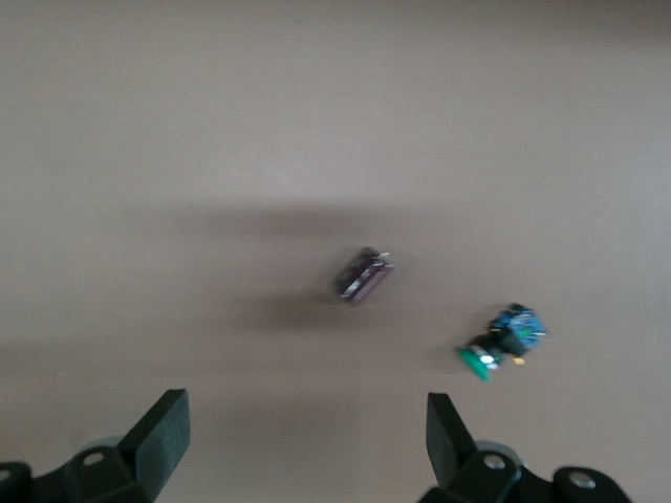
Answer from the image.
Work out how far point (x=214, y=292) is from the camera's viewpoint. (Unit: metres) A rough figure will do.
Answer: 0.38 metres
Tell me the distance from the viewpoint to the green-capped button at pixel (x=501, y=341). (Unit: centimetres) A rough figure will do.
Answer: 39 centimetres
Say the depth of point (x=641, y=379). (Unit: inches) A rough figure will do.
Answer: 17 inches
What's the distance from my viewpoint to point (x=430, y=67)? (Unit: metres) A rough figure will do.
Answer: 0.37 metres
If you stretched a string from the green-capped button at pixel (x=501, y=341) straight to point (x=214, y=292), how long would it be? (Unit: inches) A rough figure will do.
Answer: 11 inches
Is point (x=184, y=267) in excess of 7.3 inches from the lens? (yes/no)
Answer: yes
